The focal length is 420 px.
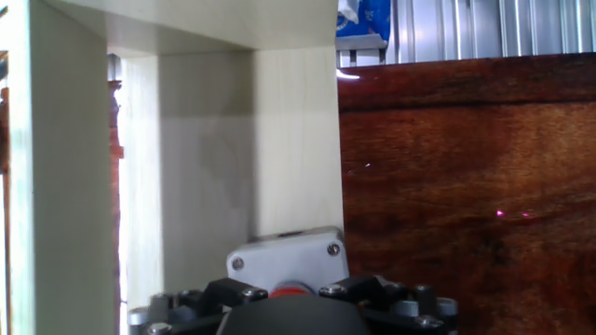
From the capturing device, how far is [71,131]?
0.241m

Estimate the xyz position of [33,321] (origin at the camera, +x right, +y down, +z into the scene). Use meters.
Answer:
(-0.128, 0.076, 0.202)

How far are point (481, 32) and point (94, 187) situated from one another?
1.706ft

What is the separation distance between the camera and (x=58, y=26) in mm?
233

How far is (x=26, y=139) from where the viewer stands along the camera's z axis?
8.08 inches

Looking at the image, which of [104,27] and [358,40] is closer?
[104,27]

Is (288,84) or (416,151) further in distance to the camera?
(416,151)

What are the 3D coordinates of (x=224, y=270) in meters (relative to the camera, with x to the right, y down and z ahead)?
(-0.057, 0.080, 0.317)

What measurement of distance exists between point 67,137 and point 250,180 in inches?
4.96

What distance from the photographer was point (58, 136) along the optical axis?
229 millimetres

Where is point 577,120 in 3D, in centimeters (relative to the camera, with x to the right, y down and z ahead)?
(36.6, -5.7, 55.8)

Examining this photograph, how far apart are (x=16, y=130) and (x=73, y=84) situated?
0.167ft

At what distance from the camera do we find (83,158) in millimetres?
253

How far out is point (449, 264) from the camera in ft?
1.839

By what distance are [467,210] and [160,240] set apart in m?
0.407

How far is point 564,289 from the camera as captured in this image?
552 millimetres

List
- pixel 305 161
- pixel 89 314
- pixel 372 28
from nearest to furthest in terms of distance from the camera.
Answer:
1. pixel 89 314
2. pixel 305 161
3. pixel 372 28

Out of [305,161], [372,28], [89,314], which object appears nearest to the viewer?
[89,314]

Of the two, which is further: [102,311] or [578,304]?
[578,304]

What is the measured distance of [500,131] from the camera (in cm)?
56.3

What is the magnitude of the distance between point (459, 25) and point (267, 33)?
0.385 meters

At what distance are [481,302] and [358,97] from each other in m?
0.318

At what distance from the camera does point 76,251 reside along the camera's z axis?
0.791 feet
